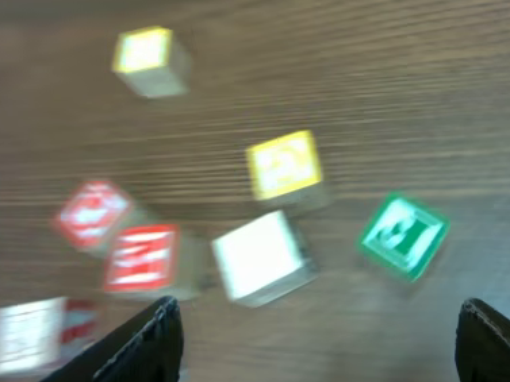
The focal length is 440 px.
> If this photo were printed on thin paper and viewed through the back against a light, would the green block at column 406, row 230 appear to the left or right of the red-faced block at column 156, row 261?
left
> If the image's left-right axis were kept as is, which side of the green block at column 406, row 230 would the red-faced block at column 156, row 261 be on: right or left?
left
